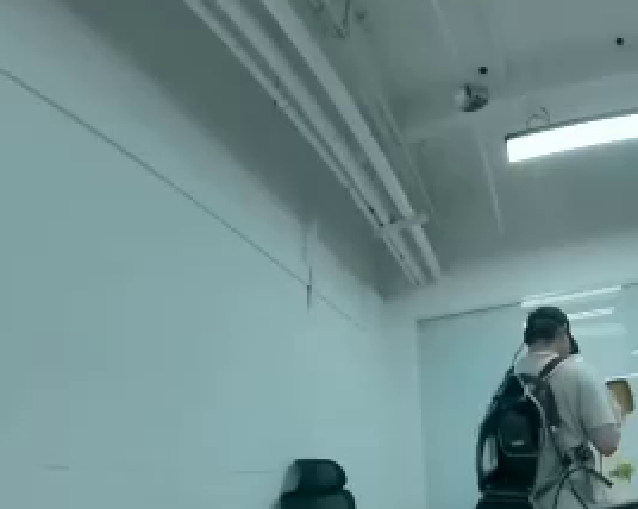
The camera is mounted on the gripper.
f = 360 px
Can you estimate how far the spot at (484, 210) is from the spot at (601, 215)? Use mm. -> It comes to 1070mm.
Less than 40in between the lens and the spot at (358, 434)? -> No
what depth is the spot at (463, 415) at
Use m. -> Roughly 2.518m from the viewpoint.
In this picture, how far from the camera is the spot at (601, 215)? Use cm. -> Close to 281.7cm.
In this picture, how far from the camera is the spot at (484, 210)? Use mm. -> The depth is 3370mm.
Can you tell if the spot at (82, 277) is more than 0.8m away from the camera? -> Yes
